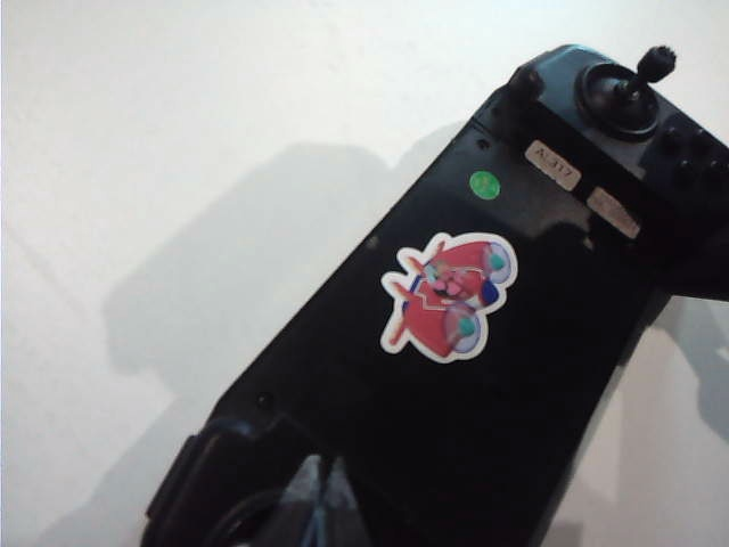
### Which is at less depth: the red-white sticker at x=447, y=294 or pixel x=639, y=114?
1) pixel x=639, y=114
2) the red-white sticker at x=447, y=294
2

### Say the depth of pixel x=578, y=269.
1) 6.1 inches
2) 3.0 inches
3) 1.5 inches
4) 12.4 inches
1

### pixel x=116, y=494 vs pixel x=614, y=455, which is further away
1) pixel x=614, y=455
2) pixel x=116, y=494
1

### Is it the case that pixel x=294, y=323 is closer to the camera than pixel x=42, y=147?
1) Yes
2) No
1

### how far away is pixel x=624, y=87 from the camera in this shot
1) 6.7 inches
2) 11.5 inches
1

